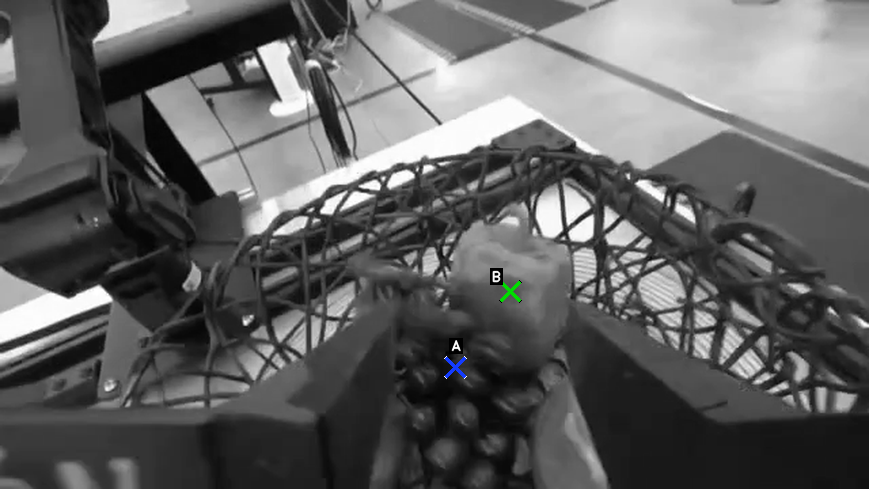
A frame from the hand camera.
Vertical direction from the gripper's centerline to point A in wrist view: down
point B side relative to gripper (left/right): right
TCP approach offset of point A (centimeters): 10.0
